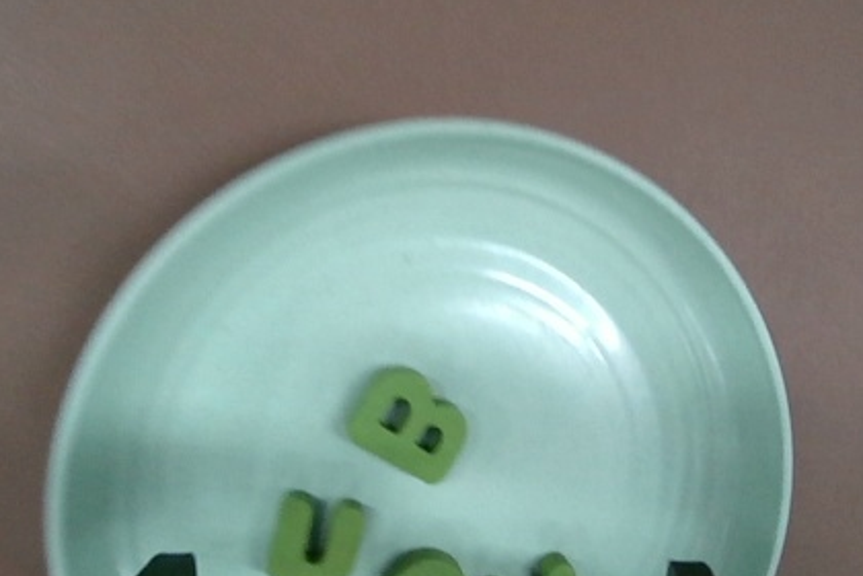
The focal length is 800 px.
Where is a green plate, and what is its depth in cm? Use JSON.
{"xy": [416, 268], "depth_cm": 22.1}
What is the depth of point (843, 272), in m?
0.263
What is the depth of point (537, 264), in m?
0.228
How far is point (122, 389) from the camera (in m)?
0.193
